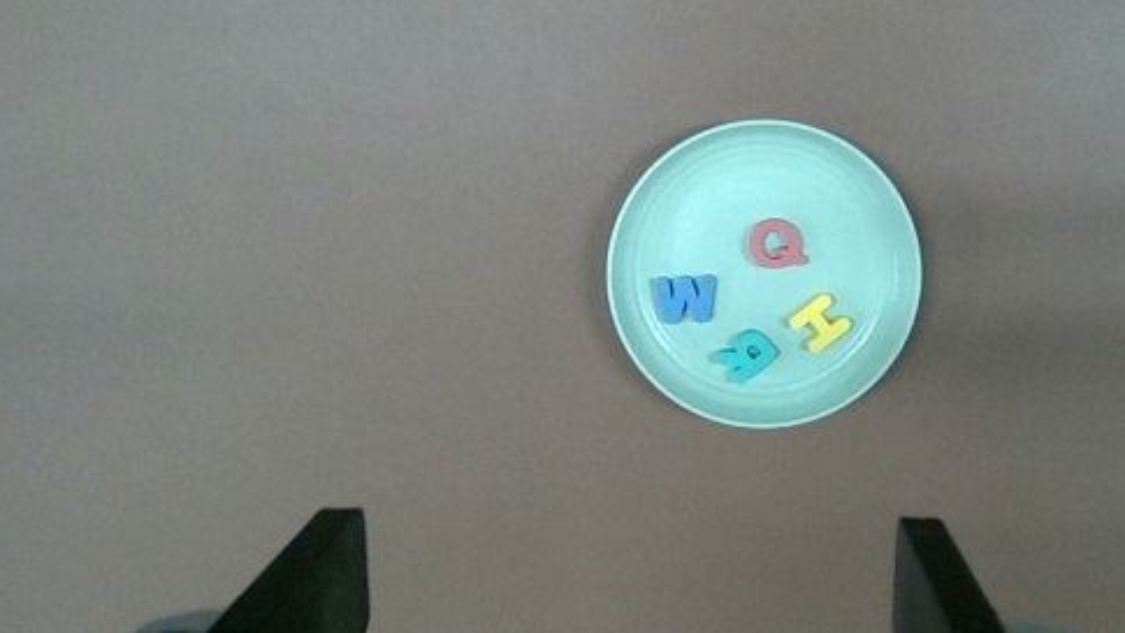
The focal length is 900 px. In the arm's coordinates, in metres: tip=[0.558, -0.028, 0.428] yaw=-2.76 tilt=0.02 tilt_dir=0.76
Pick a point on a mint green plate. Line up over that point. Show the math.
Mint green plate: at (690, 219)
Where the gripper would land: (689, 254)
Gap right in the picture ≈ 0.002 m
Gap up in the picture ≈ 0.024 m
Picture right, in the arm's axes = (cos(yaw), sin(yaw)) = (cos(-2.76), sin(-2.76)) = (-0.928, -0.372)
Picture up, in the arm's axes = (-sin(yaw), cos(yaw)) = (0.372, -0.928)
Move = gap right × picture right + gap up × picture up = 0.002 × (-0.928, -0.372) + 0.024 × (0.372, -0.928) = (0.007, -0.023) m
New position = tip + move = (0.558, -0.028) + (0.007, -0.023) = (0.565, -0.051) m
Distance to move = √(0.007² + (-0.023)²) = 0.024 m
Lined up already (within 0.02 m)? 0.024 ≥ 0.02, so no
